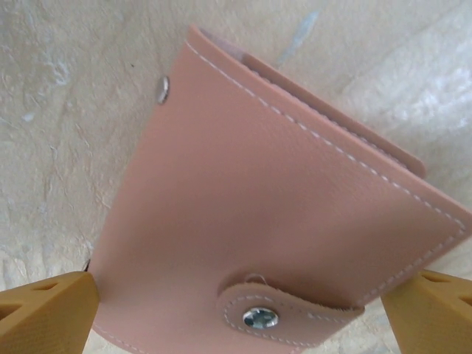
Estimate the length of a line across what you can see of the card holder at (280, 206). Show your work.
True size ≈ 7.3 cm
Opposite edges: (127, 170), (372, 300)
Size in pixels = sqrt((372 - 127)^2 + (300 - 170)^2) = 277 px
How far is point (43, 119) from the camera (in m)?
0.092
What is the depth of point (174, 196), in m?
0.071
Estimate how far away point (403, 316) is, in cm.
8.2
